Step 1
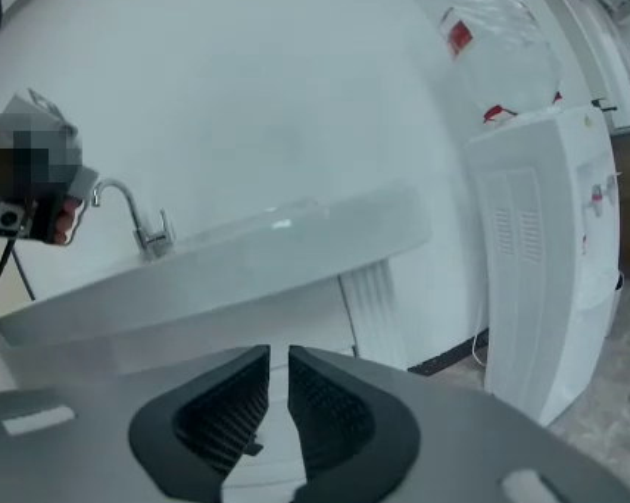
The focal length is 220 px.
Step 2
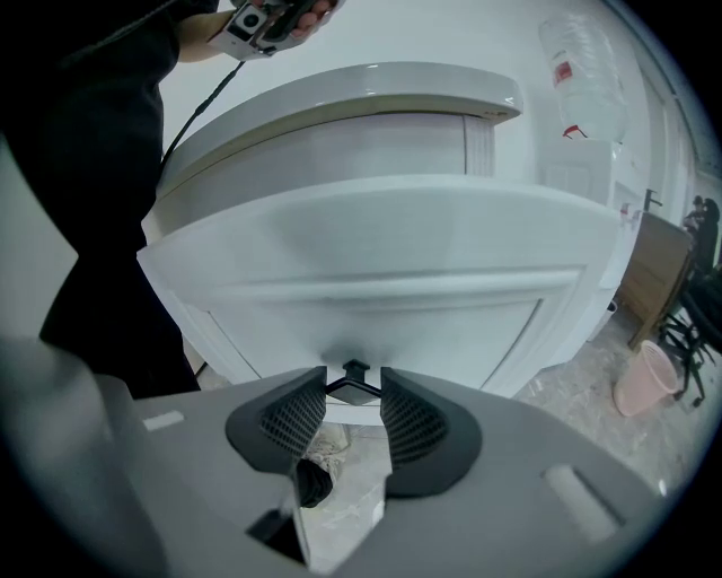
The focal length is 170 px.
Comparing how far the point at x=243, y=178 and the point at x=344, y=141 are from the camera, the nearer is the point at x=344, y=141.
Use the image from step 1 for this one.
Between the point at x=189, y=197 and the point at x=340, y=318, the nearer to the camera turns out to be the point at x=340, y=318.
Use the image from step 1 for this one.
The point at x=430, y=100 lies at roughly 64 centimetres from the camera.
